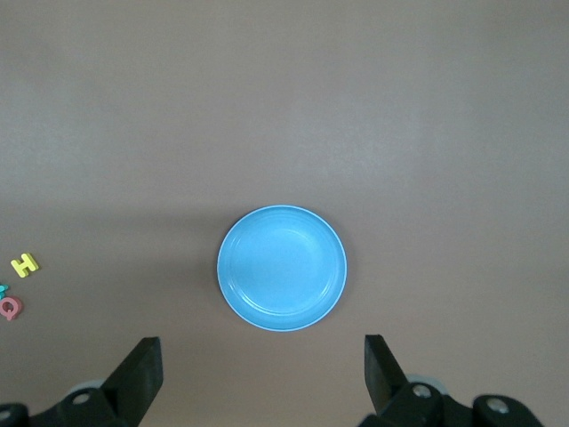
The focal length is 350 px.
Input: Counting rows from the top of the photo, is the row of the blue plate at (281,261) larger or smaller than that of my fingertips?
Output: smaller
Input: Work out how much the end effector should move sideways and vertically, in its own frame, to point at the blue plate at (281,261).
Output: right by 0.006 m, down by 0.058 m
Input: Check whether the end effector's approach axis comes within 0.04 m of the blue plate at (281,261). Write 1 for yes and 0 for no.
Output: 0
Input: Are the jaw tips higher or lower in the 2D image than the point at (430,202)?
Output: lower
